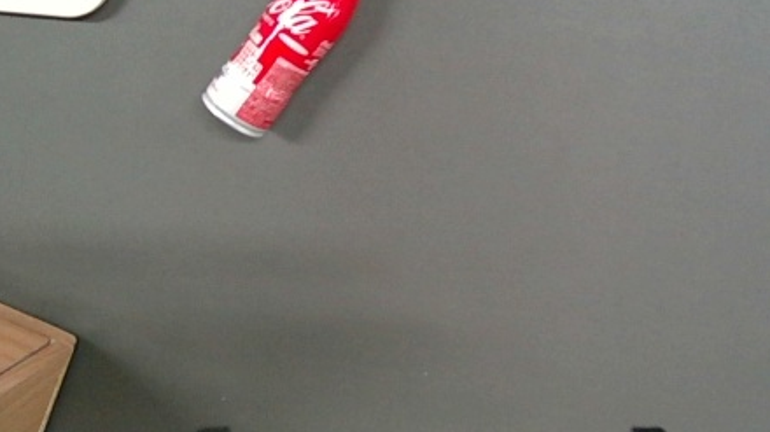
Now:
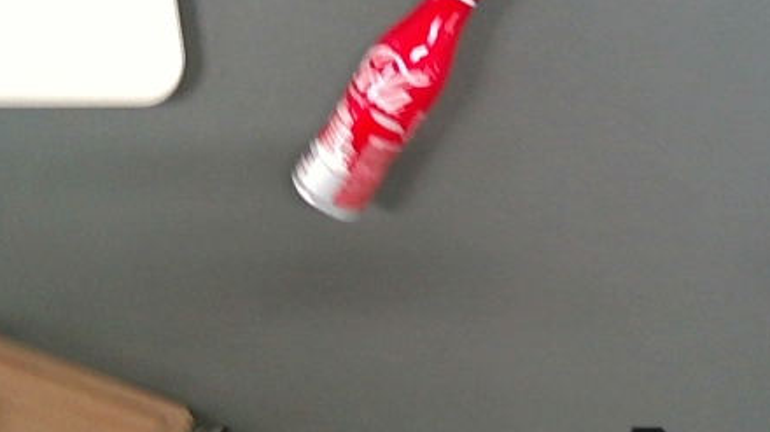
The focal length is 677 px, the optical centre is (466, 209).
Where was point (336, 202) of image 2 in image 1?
[241, 114]
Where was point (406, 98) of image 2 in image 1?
[314, 23]
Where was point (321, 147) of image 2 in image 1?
[231, 65]
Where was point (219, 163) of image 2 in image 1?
[134, 85]
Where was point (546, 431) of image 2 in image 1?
[428, 367]
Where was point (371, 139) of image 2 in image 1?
[279, 60]
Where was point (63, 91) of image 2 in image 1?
out of view
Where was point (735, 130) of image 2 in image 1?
[605, 87]
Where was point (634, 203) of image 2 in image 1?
[516, 148]
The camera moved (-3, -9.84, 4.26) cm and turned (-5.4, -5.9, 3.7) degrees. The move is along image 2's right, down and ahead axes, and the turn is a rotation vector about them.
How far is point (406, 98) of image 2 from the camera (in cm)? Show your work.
Match in image 1: (314, 23)
Lens distortion: small
Corrected for the turn = (314, 23) rotated by (5.4, 5.9, -3.7) degrees = (369, -35)
Parallax in y = -35 − 98 = -133 px
Pixels from centre = -35 − 209 = -244 px
Depth = (focal length × move down − pixels from centre × move ahead) / parallax = (677 × (-9.84) − (-244) × 4.26) / (-133) = (-6661.68 − (-1039.44)) / (-133) = -5622.24 / (-133) = 42.3 cm
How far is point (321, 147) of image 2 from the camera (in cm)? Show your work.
Match in image 1: (231, 65)
Lens distortion: small
Corrected for the turn = (231, 65) rotated by (5.4, 5.9, -3.7) degrees = (291, 16)
Parallax in y = 16 − 147 = -131 px
Pixels from centre = 16 − 209 = -193 px
Depth = (focal length × move down − pixels from centre × move ahead) / parallax = (677 × (-9.84) − (-193) × 4.26) / (-131) = (-6661.68 − (-822.18)) / (-131) = -5839.5 / (-131) = 44.6 cm
